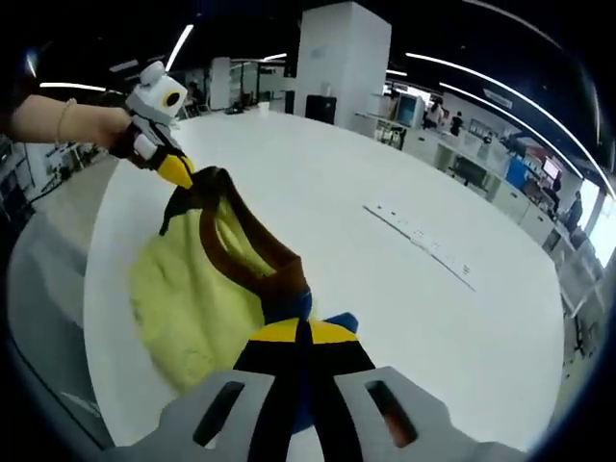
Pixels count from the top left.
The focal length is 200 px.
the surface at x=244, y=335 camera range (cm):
19
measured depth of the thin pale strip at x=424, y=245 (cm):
34
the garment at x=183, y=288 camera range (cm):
22
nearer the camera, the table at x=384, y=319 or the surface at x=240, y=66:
table at x=384, y=319
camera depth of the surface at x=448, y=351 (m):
0.18
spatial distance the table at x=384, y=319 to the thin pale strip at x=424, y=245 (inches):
8
